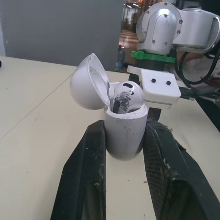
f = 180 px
The range from the camera to the open case at (x=122, y=135) is 7.8 centimeters.
The range from the camera to point (x=86, y=93) is 7.5 centimeters.
The range from the camera to point (x=31, y=124) is 32.0 centimeters.
